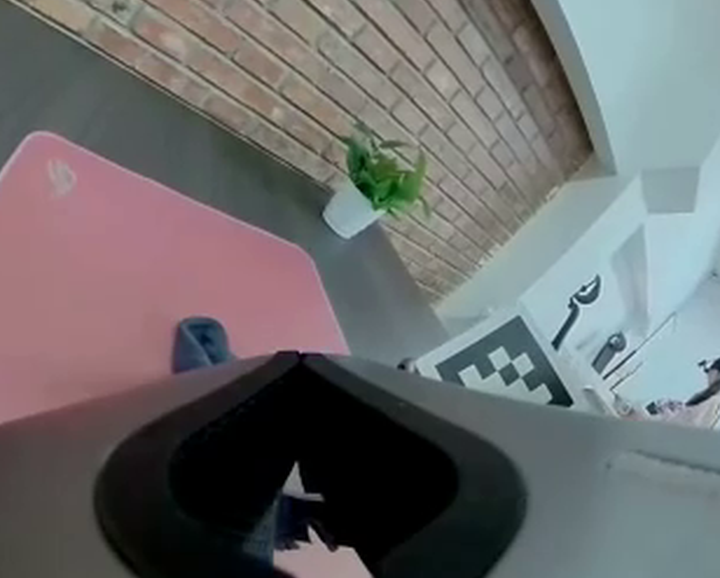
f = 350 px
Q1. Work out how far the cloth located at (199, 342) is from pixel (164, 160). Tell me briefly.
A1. Close to 0.287m.

